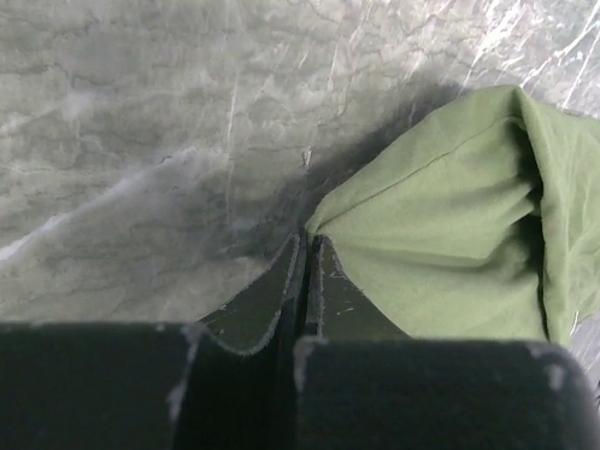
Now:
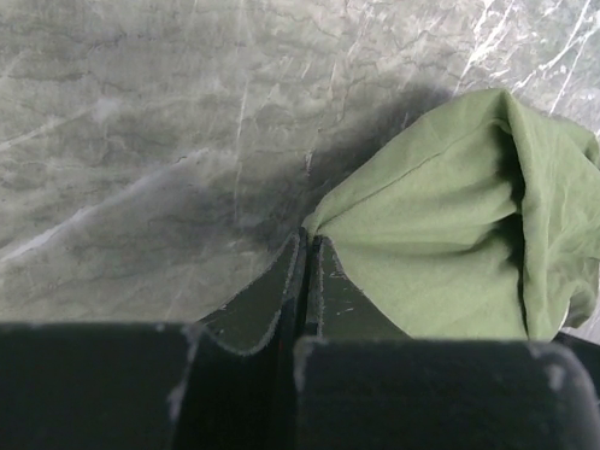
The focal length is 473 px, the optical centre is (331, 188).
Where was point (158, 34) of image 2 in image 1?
[135, 20]
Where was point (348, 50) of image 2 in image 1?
[350, 36]
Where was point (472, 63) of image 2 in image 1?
[484, 50]
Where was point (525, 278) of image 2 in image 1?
[545, 281]
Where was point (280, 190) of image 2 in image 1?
[276, 190]
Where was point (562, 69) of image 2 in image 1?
[578, 55]
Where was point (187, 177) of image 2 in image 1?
[172, 179]
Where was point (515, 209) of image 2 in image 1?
[531, 209]
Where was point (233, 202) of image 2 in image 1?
[224, 204]
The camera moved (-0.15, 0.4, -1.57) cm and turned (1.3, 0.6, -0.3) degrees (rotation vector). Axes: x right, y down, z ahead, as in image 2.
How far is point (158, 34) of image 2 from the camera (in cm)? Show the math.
In image 1: (135, 20)
Lens distortion: small
With the camera's turn undone = (135, 20) rotated by (-1.3, -0.6, 0.3) degrees = (132, 30)
Shift in x = 132 - 158 = -26 px
Pixels from centre = 132 - 331 = -199 px
Depth = (focal length * move right - pixels from centre * move ahead) / shift = (473 * (-0.15) - (-199) * (-1.57)) / (-26) = (-70.95 - 312.43) / (-26) = -383.38 / (-26) = 14.7 cm
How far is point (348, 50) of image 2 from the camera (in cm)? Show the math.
In image 1: (350, 36)
Lens distortion: small
With the camera's turn undone = (350, 36) rotated by (-1.3, -0.6, 0.3) degrees = (346, 48)
Shift in x = 346 - 348 = -2 px, too small to triangulate
Depth ≈ 19.2 cm
